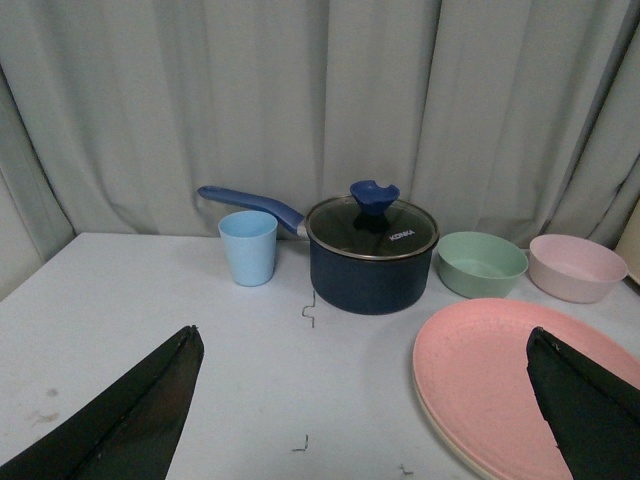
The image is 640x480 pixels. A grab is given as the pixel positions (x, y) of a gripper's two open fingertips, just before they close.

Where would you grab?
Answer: [[589, 273], [638, 283]]

